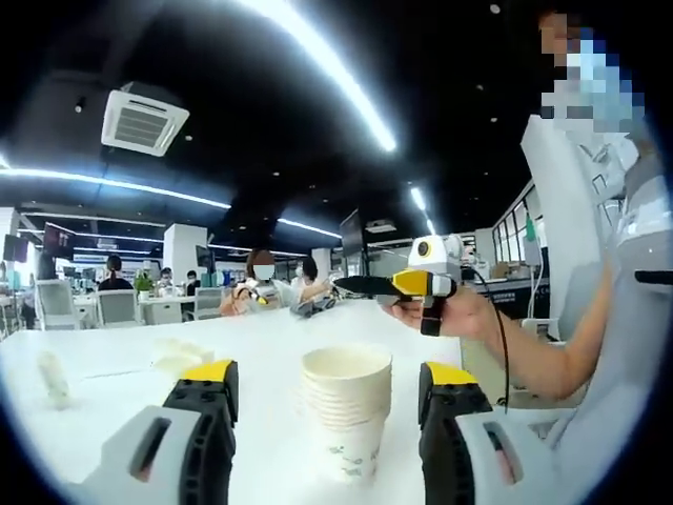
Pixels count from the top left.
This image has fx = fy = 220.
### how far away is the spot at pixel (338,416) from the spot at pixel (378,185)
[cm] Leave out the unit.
414.4

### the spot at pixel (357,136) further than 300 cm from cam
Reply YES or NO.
NO.

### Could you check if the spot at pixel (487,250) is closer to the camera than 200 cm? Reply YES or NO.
NO.

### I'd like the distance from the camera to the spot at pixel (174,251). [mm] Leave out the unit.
4498

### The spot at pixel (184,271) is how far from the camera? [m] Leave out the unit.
4.684

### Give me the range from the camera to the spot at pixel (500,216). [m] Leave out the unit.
5.060

